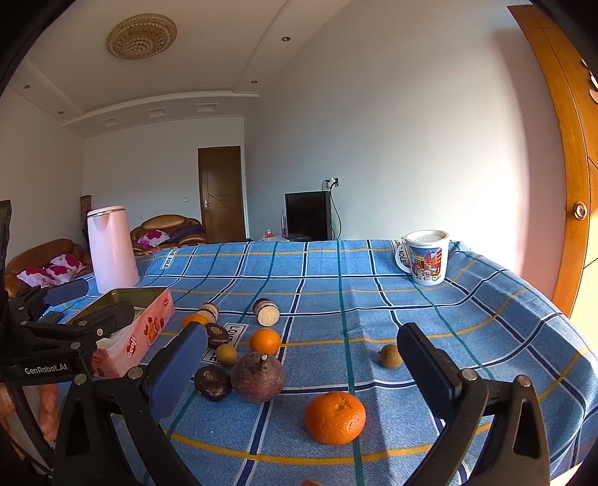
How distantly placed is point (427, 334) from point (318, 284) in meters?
0.245

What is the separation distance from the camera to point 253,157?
3771 millimetres

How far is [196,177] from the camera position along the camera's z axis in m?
3.928

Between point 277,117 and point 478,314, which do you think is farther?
point 277,117

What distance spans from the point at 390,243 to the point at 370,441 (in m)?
0.480

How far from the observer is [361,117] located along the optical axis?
4.626 feet

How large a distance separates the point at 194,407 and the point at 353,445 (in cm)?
14.7

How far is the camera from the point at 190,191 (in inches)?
154.86

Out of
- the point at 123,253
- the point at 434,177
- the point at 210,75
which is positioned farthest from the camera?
the point at 210,75

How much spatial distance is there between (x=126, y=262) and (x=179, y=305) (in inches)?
10.02

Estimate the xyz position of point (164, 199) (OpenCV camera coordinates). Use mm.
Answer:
(-2592, -1091, 3682)

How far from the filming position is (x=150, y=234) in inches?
122.15

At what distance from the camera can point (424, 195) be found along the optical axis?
1128 mm

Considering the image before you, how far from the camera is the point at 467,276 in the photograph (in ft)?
1.166

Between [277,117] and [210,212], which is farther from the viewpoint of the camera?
[210,212]

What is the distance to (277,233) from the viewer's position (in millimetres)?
3261

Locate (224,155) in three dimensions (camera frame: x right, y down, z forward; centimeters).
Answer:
(-156.3, -206.2, 414.3)

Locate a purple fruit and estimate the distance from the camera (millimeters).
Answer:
(257, 378), 171 millimeters
